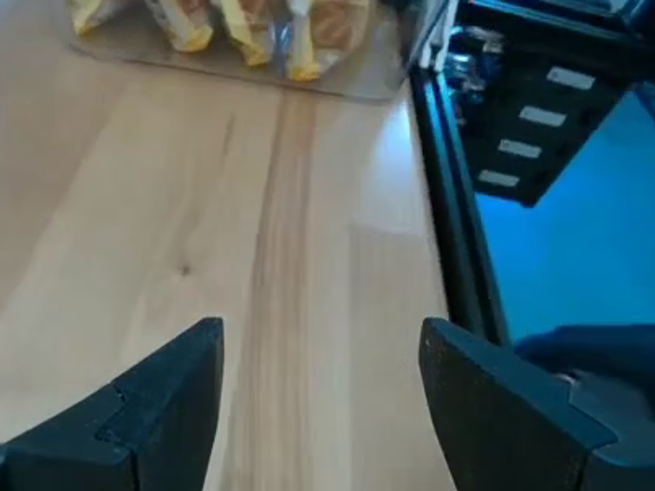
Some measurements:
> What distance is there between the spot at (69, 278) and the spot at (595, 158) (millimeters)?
The distance is about 2254 mm.
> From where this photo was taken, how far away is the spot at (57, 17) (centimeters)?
33.8 cm, roughly.
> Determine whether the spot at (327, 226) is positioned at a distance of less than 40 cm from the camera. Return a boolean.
True
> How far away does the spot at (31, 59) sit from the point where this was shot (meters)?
Somewhere near 0.301 m.
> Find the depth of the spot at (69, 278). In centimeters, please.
Around 21.4 cm.
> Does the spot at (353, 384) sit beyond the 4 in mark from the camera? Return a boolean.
True
